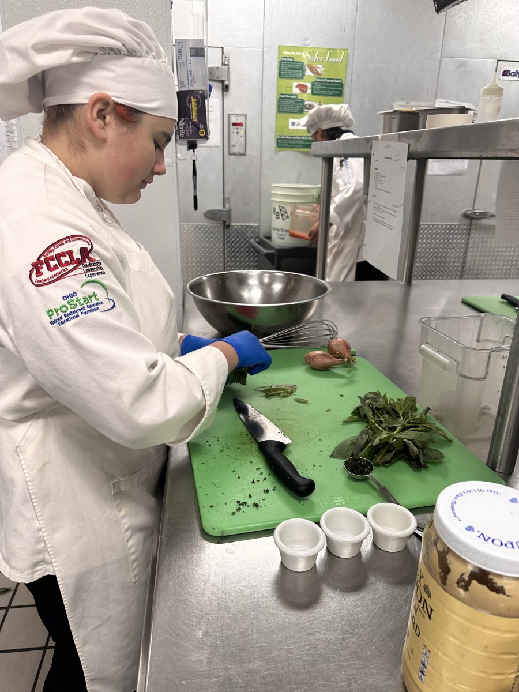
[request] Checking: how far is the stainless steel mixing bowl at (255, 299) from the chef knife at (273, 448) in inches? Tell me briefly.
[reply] Best guess: 24.8 in.
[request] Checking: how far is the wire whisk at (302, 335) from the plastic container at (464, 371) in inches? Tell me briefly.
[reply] Best guess: 18.0 in.
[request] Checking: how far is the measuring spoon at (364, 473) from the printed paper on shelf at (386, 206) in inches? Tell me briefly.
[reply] Best guess: 21.7 in.
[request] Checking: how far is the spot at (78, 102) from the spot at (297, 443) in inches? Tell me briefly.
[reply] Best guess: 23.0 in.
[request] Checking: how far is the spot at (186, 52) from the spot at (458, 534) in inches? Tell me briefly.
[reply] Best guess: 52.1 in.
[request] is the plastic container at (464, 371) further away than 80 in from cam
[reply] no
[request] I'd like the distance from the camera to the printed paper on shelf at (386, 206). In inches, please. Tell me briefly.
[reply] Roughly 50.2 in.
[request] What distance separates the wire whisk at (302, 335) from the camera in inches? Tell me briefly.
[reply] Close to 57.3 in.
